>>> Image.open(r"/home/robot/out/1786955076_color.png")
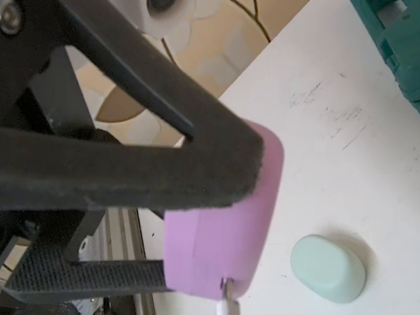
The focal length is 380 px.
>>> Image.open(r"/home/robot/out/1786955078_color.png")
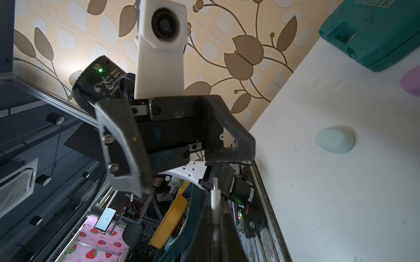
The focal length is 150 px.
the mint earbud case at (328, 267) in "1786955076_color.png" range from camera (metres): 0.283
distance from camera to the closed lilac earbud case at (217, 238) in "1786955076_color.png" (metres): 0.095
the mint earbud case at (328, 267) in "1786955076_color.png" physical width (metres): 0.038
